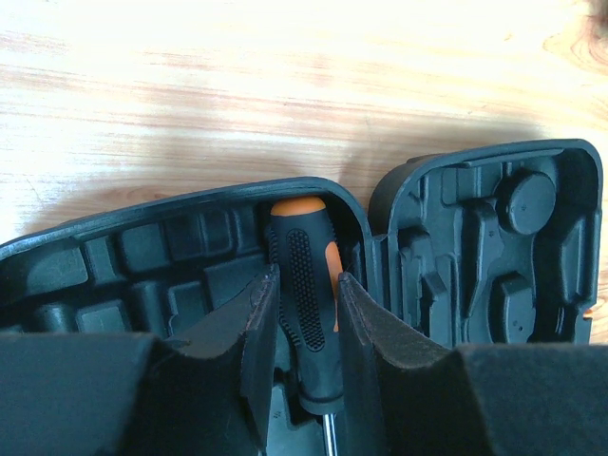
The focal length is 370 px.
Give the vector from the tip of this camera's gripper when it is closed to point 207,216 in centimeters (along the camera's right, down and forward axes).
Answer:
(-4.1, -2.5, 0.3)

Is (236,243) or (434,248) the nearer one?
(236,243)

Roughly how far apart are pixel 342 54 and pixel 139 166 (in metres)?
0.101

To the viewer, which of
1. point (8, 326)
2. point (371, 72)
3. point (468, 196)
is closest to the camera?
point (8, 326)

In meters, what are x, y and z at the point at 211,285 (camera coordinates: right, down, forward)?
(-0.041, 0.023, 0.156)

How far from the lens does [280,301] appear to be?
0.512 feet

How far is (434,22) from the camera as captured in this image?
0.594ft

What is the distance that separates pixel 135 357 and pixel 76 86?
0.135 meters

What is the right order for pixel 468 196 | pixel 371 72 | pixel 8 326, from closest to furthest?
pixel 8 326 → pixel 371 72 → pixel 468 196

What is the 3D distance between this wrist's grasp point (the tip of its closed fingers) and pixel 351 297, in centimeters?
4.2

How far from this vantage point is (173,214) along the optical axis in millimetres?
142

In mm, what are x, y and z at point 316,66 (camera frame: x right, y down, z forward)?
(3, -73, 163)

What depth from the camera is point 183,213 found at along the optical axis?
14.5cm

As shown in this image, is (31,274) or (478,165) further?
(478,165)

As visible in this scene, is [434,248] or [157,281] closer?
[157,281]

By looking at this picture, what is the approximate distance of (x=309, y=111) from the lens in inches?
6.55

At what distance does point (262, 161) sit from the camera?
0.535ft

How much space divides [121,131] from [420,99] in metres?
0.139

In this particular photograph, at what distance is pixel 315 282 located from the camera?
150 mm

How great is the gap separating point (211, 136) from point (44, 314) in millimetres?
92

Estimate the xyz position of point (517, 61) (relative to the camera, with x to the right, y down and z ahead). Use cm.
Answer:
(11.7, -9.6, 20.6)

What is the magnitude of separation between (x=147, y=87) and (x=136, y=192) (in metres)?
0.040

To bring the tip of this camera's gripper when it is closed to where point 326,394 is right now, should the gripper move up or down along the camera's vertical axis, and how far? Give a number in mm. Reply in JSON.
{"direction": "down", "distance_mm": 55}

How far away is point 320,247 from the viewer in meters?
0.148

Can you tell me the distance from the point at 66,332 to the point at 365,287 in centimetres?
12.0

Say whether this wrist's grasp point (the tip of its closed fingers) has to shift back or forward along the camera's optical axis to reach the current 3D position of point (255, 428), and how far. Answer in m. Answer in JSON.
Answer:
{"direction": "back", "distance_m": 0.066}

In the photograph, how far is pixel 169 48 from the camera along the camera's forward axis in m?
0.140
